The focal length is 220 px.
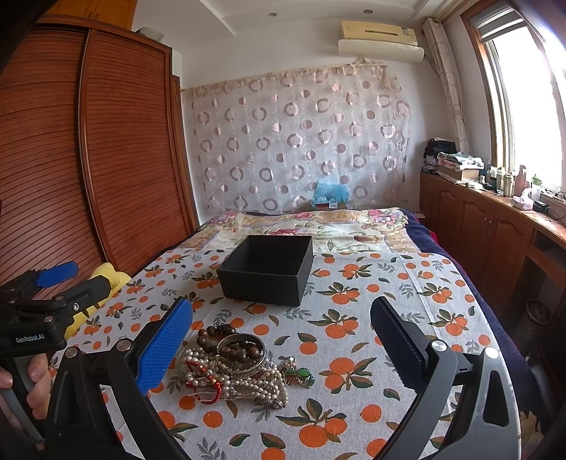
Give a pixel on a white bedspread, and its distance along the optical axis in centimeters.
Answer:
(353, 304), 29.6 centimeters

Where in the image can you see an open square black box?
[267, 269]

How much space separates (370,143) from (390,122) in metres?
0.315

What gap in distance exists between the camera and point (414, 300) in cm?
27.5

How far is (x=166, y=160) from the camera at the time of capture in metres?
1.184

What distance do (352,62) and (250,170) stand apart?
159.3 centimetres

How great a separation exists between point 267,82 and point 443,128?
1885mm

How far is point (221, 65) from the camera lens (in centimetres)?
174.8

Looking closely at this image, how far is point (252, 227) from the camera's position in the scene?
147.3cm

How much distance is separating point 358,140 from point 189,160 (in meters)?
1.825

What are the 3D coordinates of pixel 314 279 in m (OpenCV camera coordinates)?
(0.056, 0.070, 0.367)

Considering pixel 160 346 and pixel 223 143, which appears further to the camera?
pixel 223 143

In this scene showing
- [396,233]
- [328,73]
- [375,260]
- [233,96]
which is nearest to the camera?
[375,260]

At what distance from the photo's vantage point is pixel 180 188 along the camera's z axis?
1347 millimetres

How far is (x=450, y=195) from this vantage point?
135.2cm

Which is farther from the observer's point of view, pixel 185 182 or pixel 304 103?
pixel 304 103

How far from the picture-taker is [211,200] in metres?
2.358

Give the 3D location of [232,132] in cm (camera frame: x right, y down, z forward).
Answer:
(-50.9, -110.0, 202.4)

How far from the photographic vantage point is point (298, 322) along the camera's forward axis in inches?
11.05
